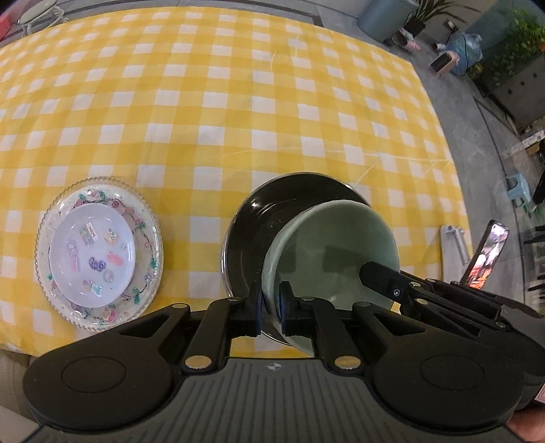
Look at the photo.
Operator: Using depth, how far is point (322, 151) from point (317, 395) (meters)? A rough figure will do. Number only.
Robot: 0.30
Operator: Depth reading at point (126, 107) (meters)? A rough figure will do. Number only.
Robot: 0.25
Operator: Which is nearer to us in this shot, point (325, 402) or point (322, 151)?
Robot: point (325, 402)
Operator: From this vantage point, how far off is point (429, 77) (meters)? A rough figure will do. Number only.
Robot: 1.23
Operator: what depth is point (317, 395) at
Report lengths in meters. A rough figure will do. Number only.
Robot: 0.05
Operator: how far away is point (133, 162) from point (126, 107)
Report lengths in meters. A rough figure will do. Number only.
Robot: 0.08
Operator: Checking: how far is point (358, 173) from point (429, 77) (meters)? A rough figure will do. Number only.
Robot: 1.60
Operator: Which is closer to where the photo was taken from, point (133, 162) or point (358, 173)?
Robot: point (133, 162)
